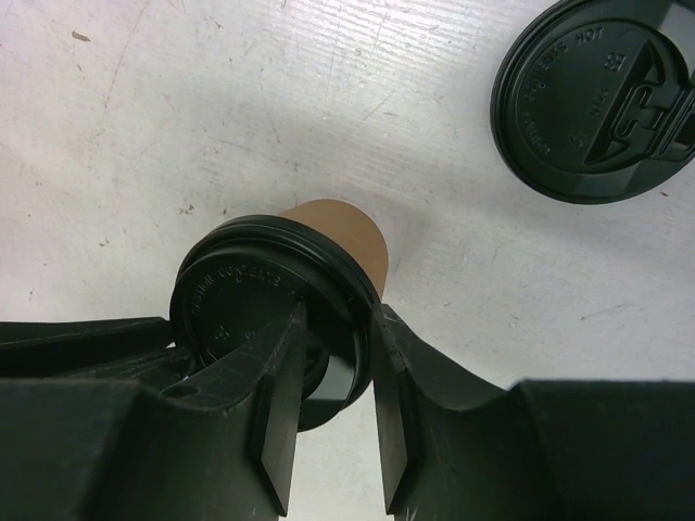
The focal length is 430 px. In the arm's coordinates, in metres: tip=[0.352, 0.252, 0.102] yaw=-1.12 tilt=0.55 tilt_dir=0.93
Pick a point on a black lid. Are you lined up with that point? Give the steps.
Black lid: pixel (594, 91)
Going straight down, the gripper lands at: (336, 312)
Error right in the picture ~ 0.086 m
Error up in the picture ~ 0.073 m
Picture right, in the arm's axes = (cos(yaw), sin(yaw)) = (cos(-1.12), sin(-1.12)) = (0.436, -0.900)
Picture up, in the arm's axes = (-sin(yaw), cos(yaw)) = (0.900, 0.436)
Move = error right * picture right + error up * picture up = 0.086 * (0.436, -0.900) + 0.073 * (0.900, 0.436) = (0.103, -0.046) m
New position = tip + move = (0.352, 0.252) + (0.103, -0.046) = (0.455, 0.206) m
Length of the move = sqrt(0.103**2 + (-0.046)**2) = 0.113 m
Lined up (within 0.02 m)? 0.113 >= 0.02, so no
